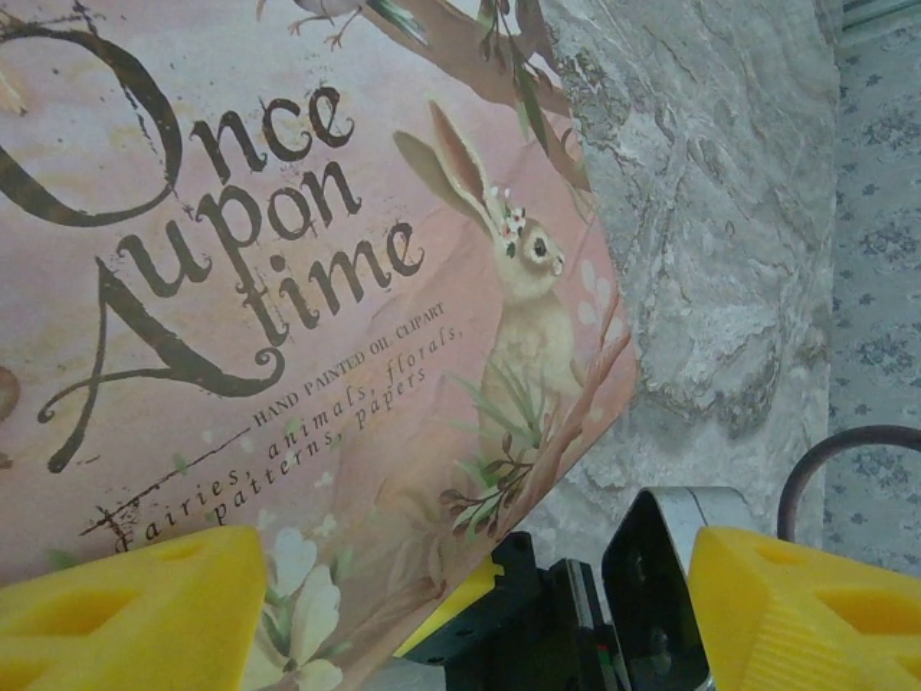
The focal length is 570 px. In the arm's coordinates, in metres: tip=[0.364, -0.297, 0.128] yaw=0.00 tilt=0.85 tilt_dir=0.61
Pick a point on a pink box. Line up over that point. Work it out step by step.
Pink box: at (289, 288)
Spot straight below the gripper: (383, 521)
Offset right in the image ≈ -0.020 m
Offset up in the image ≈ 0.045 m
Image right, in the arm's axes = (cos(yaw), sin(yaw)) = (cos(0.00), sin(0.00)) = (1.000, 0.000)
Image up, in the arm's axes = (-sin(yaw), cos(yaw)) = (0.000, 1.000)
Move = offset right × image right + offset up × image up = -0.020 × (1.000, 0.000) + 0.045 × (0.000, 1.000) = (-0.020, 0.045) m
Goal = tip + move = (0.364, -0.297) + (-0.020, 0.045) = (0.344, -0.252) m
Length of the move = √((-0.020)² + 0.045²) = 0.049 m
Already lined up (within 0.02 m)? 0.049 ≥ 0.02, so no
